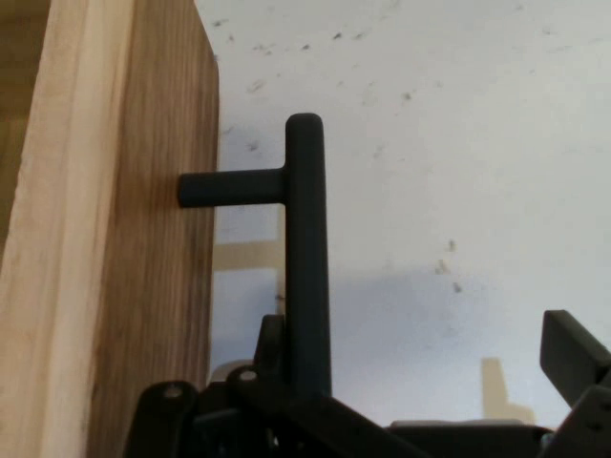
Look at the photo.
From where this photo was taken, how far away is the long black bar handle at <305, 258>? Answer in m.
0.185 m
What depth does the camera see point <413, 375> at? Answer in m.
0.243 m
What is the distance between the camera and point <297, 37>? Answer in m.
0.320 m
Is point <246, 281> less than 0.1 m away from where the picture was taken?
No
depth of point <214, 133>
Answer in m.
0.293 m
